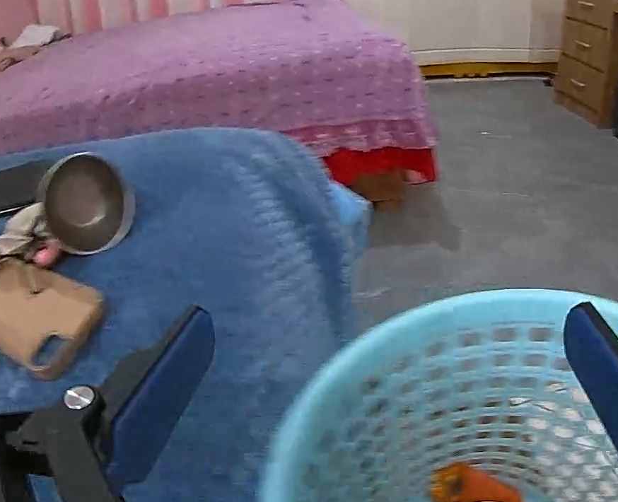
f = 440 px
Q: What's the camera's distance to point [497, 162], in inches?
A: 56.2 in
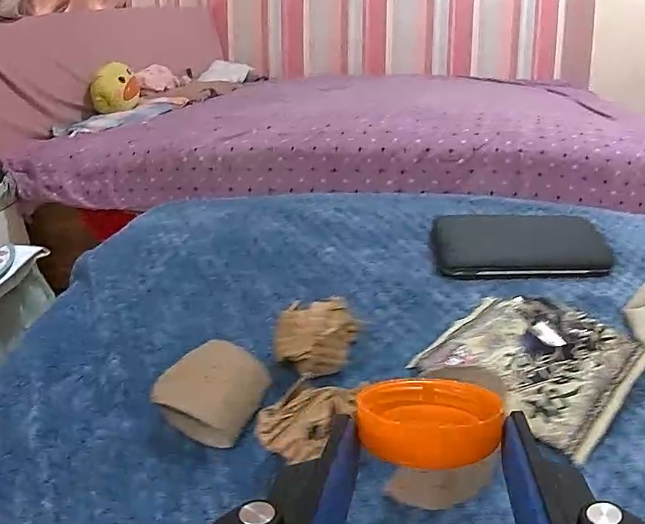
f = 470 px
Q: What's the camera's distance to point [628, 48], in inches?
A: 70.4 in
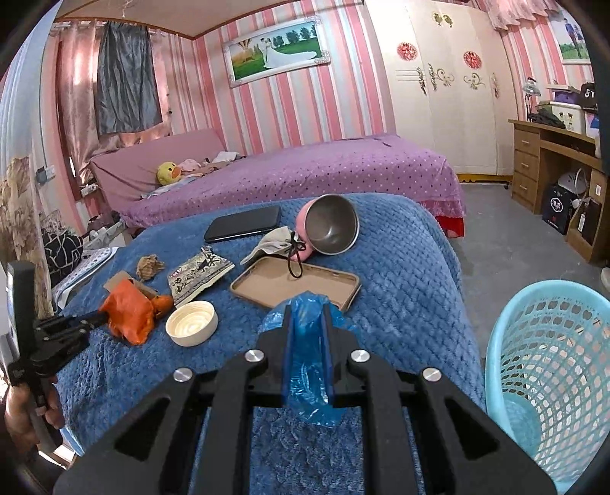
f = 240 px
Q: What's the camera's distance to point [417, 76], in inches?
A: 63.4 in
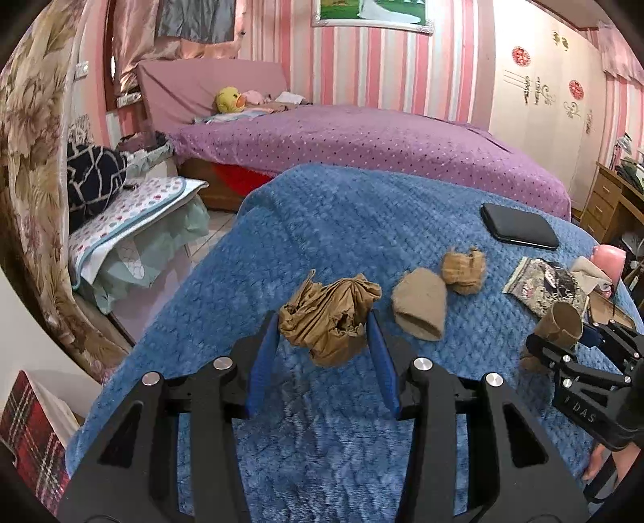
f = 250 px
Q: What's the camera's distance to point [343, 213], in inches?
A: 12.5 in
